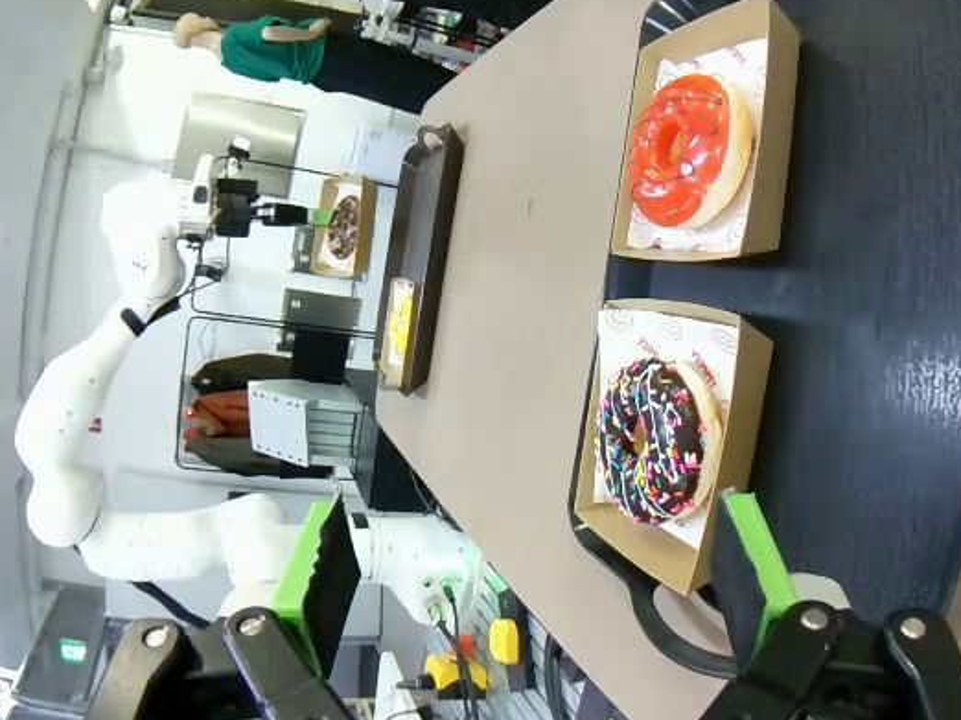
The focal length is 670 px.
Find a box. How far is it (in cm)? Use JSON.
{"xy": [755, 26], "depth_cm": 32.6}
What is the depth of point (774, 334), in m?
0.331
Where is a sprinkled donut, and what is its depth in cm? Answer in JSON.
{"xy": [656, 444], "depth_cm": 35.1}
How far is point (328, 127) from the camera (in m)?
4.535
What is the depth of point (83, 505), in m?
0.830
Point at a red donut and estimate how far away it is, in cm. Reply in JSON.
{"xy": [693, 135], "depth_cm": 37.0}
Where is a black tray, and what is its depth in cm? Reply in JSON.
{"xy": [880, 301], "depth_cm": 26.8}
